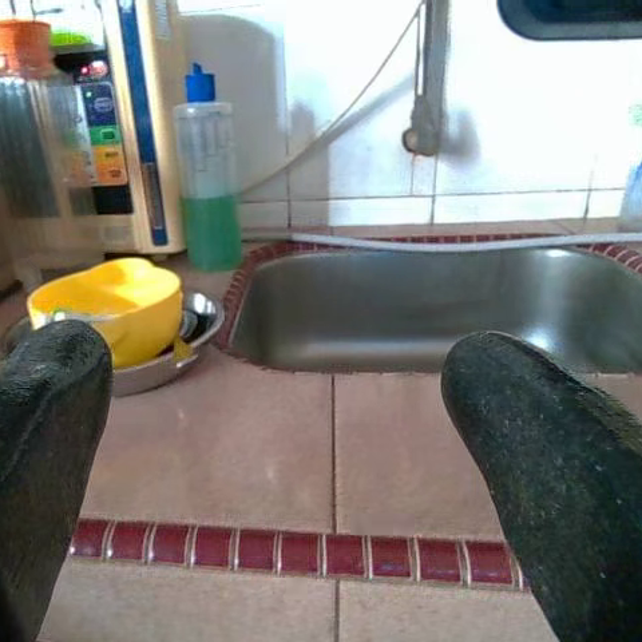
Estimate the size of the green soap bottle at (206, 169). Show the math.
True span ≈ 20.6 cm
Edges: (198, 64), (215, 271)
Span in the image = √((215 − 198)² + (271 − 64)²) = 208 px
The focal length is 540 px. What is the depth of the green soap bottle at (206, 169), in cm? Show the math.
Distance from the camera = focal length × true span / span in the image = 540 × 20.6 / 208 = 53.5 cm
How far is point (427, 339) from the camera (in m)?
0.68
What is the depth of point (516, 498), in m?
0.08
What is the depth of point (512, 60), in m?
0.63
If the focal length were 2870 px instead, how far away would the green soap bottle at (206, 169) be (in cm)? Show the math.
Distance from the camera = focal length × true span / span in the image = 2870 × 20.6 / 208 = 284.2 cm
